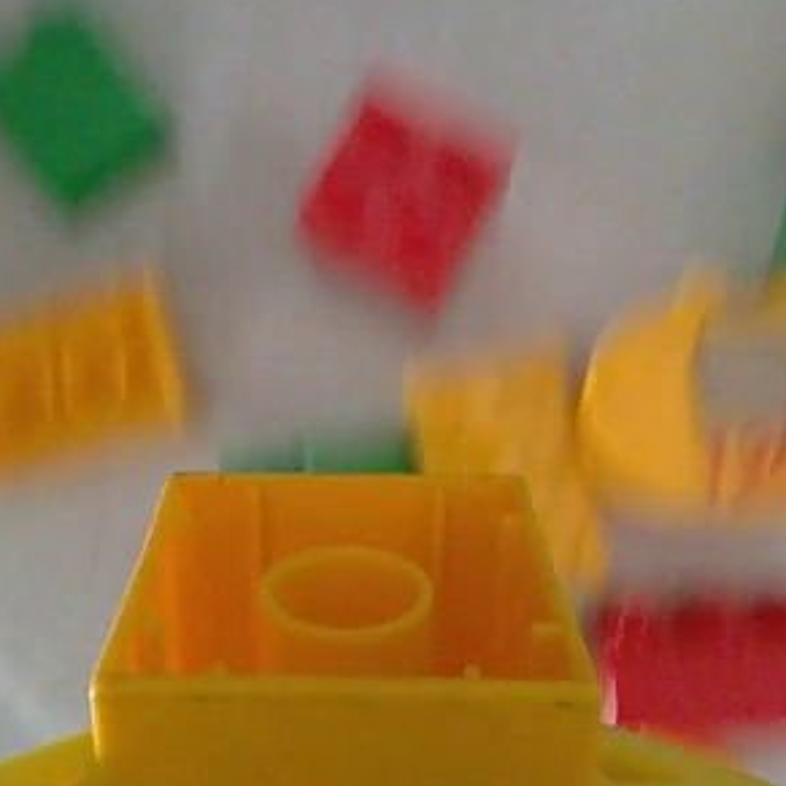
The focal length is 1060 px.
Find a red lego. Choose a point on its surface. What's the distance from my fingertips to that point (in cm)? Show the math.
Where the fingertips would meet: pixel (341, 782), depth ~ 9.3 cm
Red lego: pixel (401, 201), depth ~ 19.6 cm
Ahead = object depth - fingertip depth = 19.6 - 9.3 = 10.3 cm
Right of the fingertips ~ 1.3 cm
Down from the fingertips ~ -6.8 cm
Distance = sqrt(ahead**2 + right**2 + down**2) = sqrt(10.3**2 + 1.3**2 + (-6.8)**2) = 12.4 cm
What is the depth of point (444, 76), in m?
0.24
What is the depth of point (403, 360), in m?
0.23
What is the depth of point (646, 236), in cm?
23.0
